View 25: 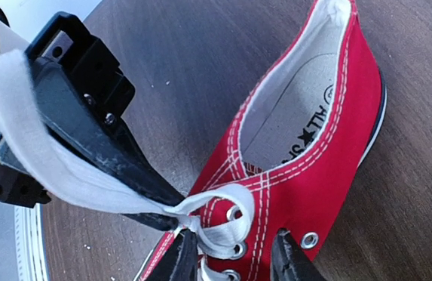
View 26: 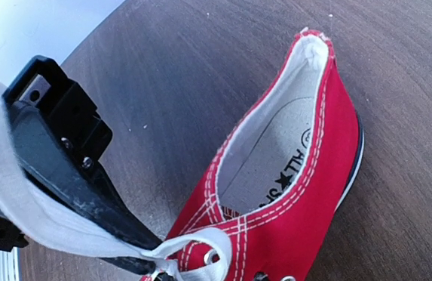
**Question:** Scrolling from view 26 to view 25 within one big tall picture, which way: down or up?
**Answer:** Down.

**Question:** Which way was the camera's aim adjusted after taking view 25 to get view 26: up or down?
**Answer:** Up.

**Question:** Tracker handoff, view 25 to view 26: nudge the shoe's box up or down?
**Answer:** Down.

